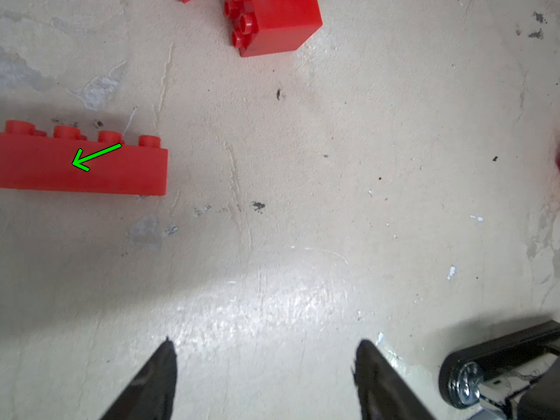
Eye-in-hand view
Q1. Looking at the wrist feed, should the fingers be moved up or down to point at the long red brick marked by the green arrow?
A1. Up

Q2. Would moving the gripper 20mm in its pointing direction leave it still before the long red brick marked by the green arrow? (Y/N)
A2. Y

